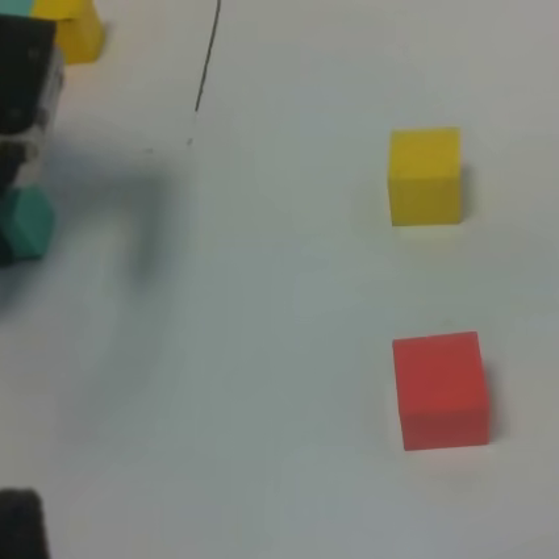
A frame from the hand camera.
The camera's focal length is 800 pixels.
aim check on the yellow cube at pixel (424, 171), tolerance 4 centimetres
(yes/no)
No
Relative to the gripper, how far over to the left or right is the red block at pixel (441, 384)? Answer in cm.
Right by 6.8 centimetres
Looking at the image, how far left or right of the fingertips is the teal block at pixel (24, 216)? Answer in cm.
Left by 16.0 centimetres
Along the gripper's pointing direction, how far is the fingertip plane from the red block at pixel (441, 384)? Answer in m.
Approximately 0.224 metres
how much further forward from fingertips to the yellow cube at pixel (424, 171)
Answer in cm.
Approximately 34.1 centimetres
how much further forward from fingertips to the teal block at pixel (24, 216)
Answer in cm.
Approximately 38.2 centimetres
